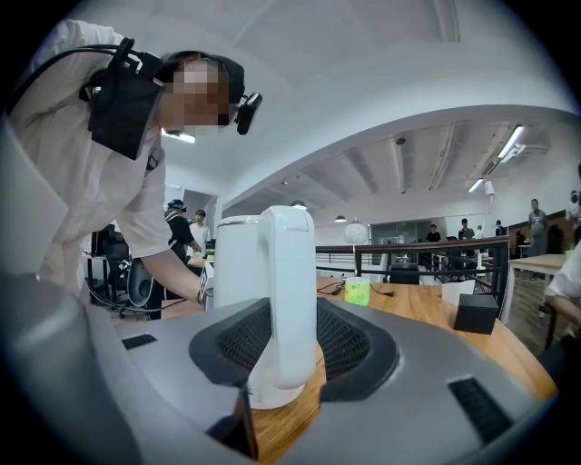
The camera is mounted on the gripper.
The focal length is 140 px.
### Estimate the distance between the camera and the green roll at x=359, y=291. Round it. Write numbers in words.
forty-four centimetres

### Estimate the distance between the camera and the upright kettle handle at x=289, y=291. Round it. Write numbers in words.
ten centimetres

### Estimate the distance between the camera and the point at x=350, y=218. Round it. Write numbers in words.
six hundred twenty centimetres

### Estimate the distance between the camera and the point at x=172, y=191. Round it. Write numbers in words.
two hundred eighty-one centimetres

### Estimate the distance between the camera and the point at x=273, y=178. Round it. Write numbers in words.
two hundred thirty-one centimetres

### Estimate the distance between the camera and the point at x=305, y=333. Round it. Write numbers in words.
ten centimetres

